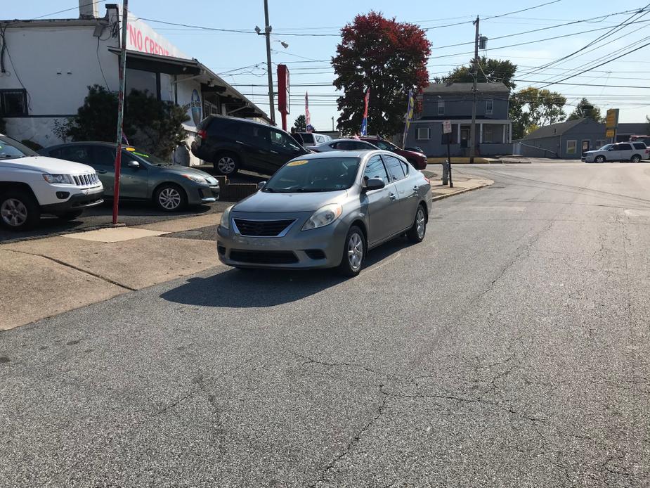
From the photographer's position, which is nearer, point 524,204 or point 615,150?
point 524,204

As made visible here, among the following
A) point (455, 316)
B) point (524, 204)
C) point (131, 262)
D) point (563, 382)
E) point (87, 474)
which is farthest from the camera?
point (524, 204)

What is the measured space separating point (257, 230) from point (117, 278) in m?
1.99

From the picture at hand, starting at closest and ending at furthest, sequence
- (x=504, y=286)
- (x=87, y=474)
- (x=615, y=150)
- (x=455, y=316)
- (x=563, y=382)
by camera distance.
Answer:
(x=87, y=474) < (x=563, y=382) < (x=455, y=316) < (x=504, y=286) < (x=615, y=150)

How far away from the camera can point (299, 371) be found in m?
4.41

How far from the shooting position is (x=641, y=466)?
10.1 ft

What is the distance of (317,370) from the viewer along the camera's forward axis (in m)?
4.43

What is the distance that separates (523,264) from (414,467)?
18.5ft

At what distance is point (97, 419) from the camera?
3.67 metres

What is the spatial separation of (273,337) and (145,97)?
14573 millimetres

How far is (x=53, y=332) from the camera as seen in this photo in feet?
18.1

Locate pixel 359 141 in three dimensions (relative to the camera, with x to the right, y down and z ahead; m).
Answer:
(1.29, -3.84, 21.66)

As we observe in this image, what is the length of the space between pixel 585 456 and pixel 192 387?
258cm

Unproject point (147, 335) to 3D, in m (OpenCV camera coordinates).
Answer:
(-1.65, 0.85, 5.38)

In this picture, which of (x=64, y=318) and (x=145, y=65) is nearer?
(x=64, y=318)

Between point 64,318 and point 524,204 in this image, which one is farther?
point 524,204

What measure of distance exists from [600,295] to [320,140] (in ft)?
63.9

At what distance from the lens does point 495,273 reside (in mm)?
7664

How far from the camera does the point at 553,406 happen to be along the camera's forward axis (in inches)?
148

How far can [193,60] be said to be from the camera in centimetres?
1864

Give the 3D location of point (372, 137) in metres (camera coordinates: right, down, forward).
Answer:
(2.30, -5.13, 27.77)

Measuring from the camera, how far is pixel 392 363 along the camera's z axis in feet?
14.9

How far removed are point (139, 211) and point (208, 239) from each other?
353cm
